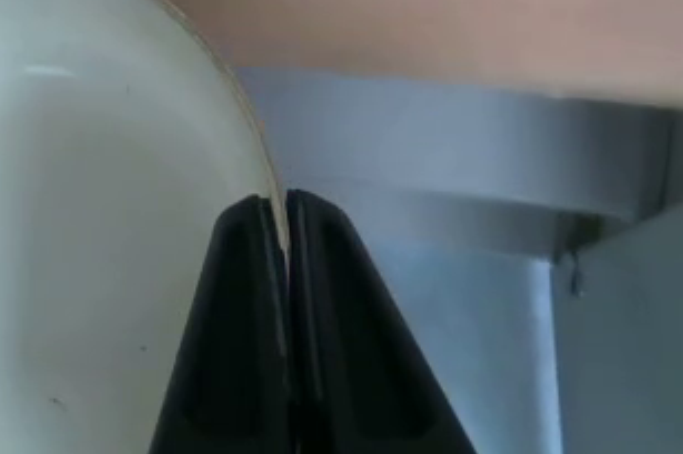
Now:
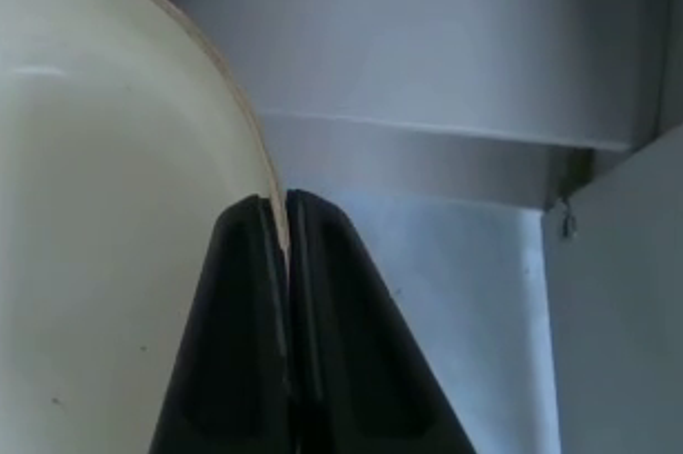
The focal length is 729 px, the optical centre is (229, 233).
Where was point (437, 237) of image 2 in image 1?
[447, 283]
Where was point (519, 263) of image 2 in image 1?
[528, 312]
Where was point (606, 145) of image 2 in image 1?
[613, 213]
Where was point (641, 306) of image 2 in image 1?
[647, 371]
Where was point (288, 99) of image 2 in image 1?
[303, 157]
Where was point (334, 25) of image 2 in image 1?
[350, 87]
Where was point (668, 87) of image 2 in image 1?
[675, 159]
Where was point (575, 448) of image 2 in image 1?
out of view
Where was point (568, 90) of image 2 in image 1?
[577, 157]
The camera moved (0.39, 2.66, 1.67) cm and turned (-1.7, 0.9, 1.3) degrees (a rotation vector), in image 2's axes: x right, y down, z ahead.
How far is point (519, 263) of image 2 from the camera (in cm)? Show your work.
Same point in image 1: (528, 312)
Lens distortion: small
With the camera's turn undone = (528, 312) rotated by (1.7, -0.9, -1.3) degrees = (515, 283)
Parallax in y = 283 − 263 = 20 px
Pixels from centre = 283 − 233 = 50 px
Depth = (focal length × move down − pixels from centre × move ahead) ÷ parallax = (729 × 2.66 − 50 × 1.67) ÷ 20 = (1939.14 − 83.5) ÷ 20 = 1855.64 ÷ 20 = 92.8 cm
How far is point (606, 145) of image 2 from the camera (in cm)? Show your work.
Same point in image 1: (613, 213)
Lens distortion: small
With the camera's turn undone = (613, 213) rotated by (1.7, -0.9, -1.3) degrees = (598, 183)
Parallax in y = 183 − 145 = 38 px
Pixels from centre = 183 − 233 = -50 px
Depth = (focal length × move down − pixels from centre × move ahead) ÷ parallax = (729 × 2.66 − (-50) × 1.67) ÷ 38 = (1939.14 − (-83.5)) ÷ 38 = 2022.64 ÷ 38 = 53.2 cm
